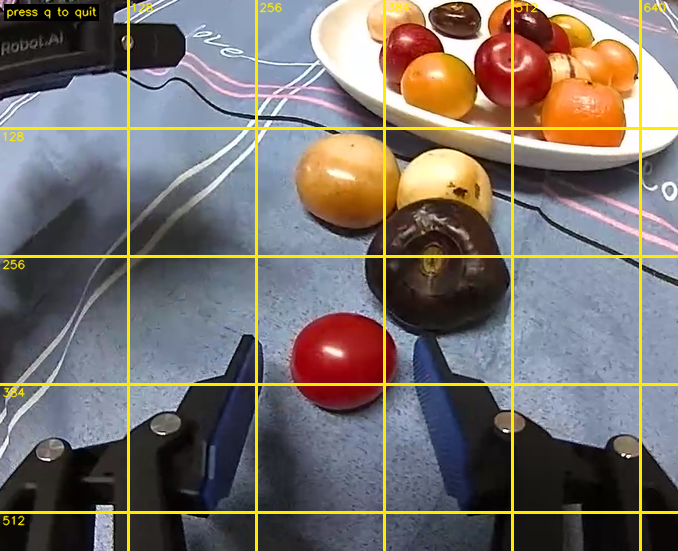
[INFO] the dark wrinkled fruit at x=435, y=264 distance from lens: 5 inches.
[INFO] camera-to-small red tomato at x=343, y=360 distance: 5 inches.
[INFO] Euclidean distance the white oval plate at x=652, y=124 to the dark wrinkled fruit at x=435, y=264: 7 inches.
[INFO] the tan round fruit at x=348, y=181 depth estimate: 6 inches.
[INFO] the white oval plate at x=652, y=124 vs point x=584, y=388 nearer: Point x=584, y=388.
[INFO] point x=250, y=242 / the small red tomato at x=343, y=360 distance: 3 inches.
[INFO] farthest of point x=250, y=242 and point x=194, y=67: Point x=194, y=67.
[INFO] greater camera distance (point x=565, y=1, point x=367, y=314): Point x=565, y=1.
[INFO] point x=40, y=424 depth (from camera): 5 inches.
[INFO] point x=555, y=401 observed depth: 5 inches.
